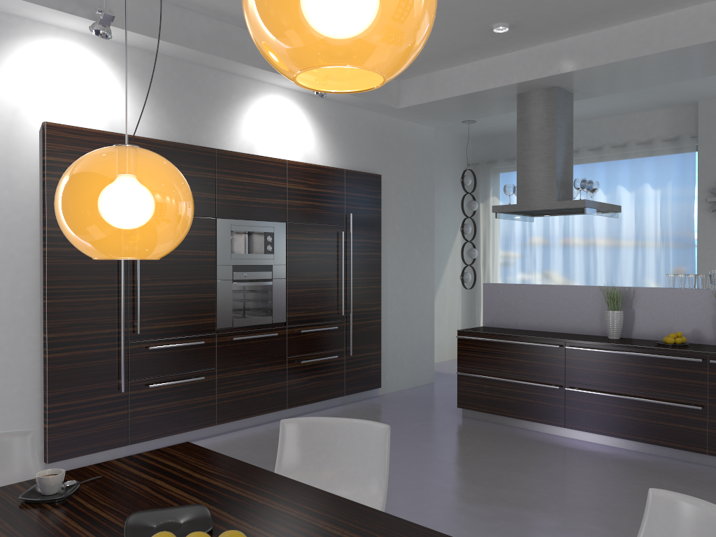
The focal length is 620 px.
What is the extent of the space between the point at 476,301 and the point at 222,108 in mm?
5721

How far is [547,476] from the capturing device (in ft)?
14.4

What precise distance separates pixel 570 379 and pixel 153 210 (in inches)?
178

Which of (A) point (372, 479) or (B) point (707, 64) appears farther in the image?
(B) point (707, 64)

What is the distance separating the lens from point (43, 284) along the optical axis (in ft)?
14.3

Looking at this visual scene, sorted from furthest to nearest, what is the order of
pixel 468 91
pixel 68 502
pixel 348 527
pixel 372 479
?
pixel 468 91 → pixel 372 479 → pixel 68 502 → pixel 348 527

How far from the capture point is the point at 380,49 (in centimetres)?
105

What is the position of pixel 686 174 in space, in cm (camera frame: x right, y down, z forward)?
(412, -118, 776)

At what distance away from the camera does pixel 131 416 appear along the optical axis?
15.7 feet

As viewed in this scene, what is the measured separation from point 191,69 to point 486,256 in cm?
586

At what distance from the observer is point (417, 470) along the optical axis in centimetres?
451

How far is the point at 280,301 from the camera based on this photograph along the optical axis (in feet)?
19.4

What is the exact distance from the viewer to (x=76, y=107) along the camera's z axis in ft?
14.9

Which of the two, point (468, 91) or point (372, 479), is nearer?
point (372, 479)

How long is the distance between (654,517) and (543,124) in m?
4.70

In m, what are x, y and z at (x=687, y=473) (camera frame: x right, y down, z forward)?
(2.37, 1.47, 4.45)

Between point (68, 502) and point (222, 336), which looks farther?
point (222, 336)

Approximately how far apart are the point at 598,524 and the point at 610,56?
3733 mm

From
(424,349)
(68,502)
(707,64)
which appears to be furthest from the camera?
(424,349)

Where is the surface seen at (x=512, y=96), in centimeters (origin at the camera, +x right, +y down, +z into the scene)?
(157, -175, 628)

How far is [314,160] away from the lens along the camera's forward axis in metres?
6.30

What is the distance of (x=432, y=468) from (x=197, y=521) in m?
3.10

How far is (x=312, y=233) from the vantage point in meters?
6.20
